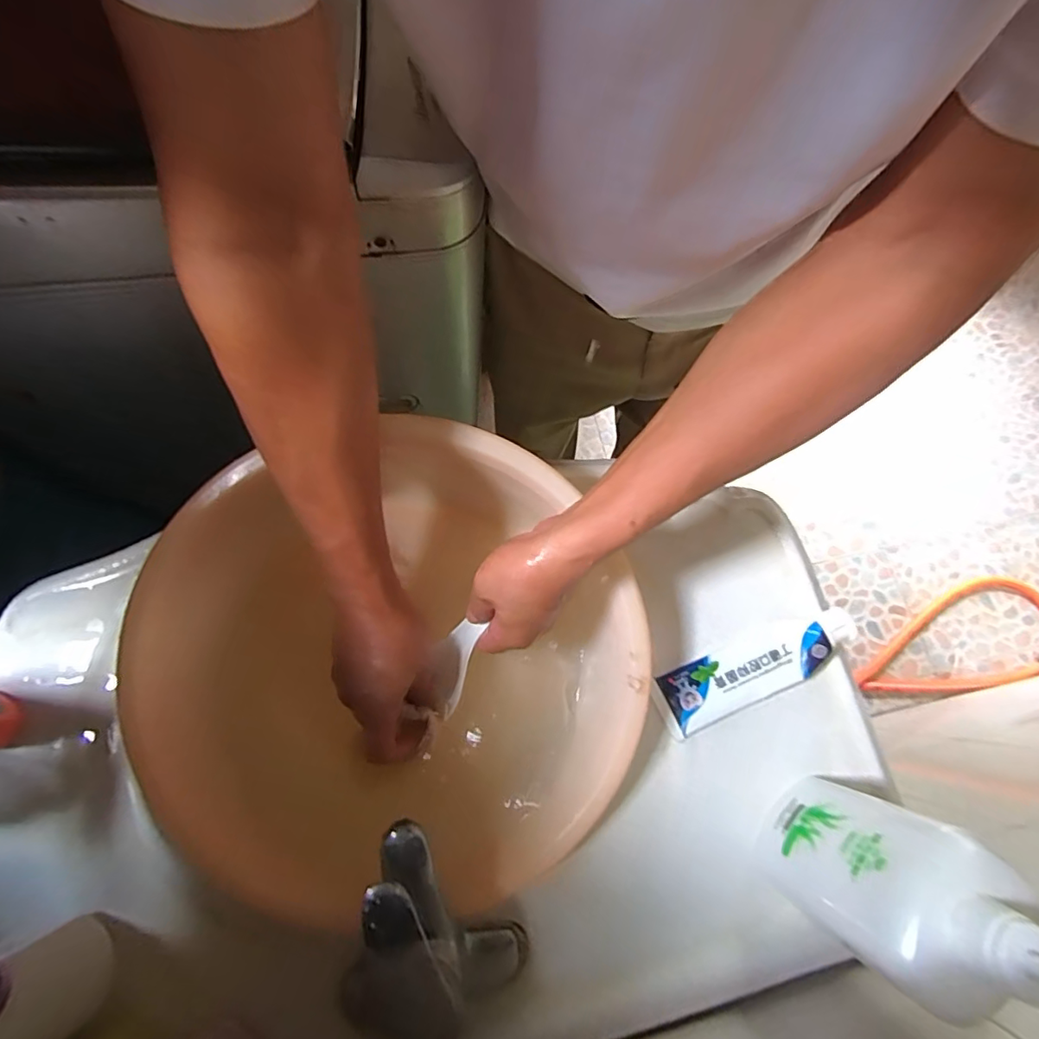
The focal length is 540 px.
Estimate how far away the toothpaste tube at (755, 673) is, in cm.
44.8
